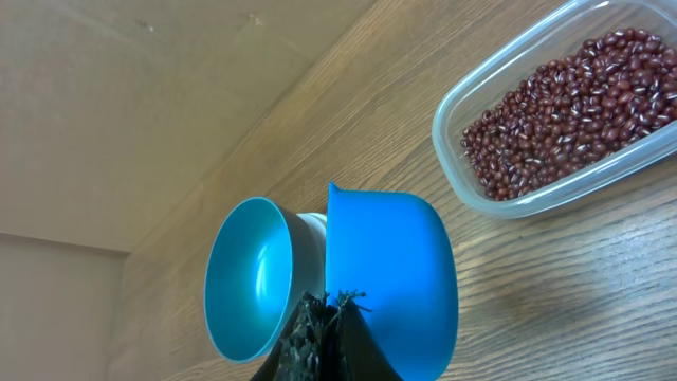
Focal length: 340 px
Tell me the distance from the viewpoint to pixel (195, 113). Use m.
0.61 metres
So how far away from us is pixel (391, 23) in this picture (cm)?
45 centimetres
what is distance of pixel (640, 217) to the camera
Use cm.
23 centimetres
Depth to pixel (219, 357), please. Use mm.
528 millimetres
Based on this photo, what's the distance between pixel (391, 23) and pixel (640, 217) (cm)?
35 centimetres
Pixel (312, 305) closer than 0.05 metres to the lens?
No
